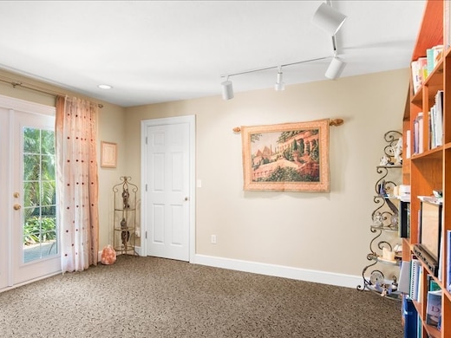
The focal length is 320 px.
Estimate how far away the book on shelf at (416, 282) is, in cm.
212.5
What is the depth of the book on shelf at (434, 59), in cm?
173.4
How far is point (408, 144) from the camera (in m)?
2.508
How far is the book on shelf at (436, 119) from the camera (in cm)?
155.5
